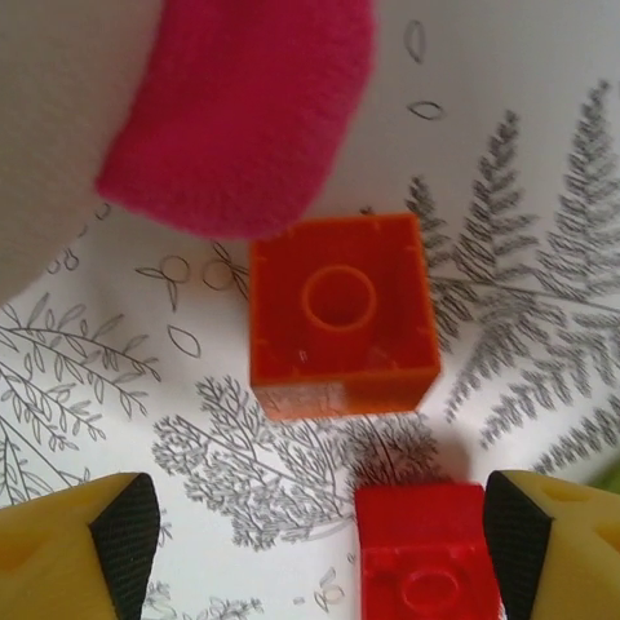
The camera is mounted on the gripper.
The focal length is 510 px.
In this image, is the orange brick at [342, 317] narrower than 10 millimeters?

No.

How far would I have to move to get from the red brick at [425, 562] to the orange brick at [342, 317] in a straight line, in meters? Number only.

0.06

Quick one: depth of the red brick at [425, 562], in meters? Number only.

0.11

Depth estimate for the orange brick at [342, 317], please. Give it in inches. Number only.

4

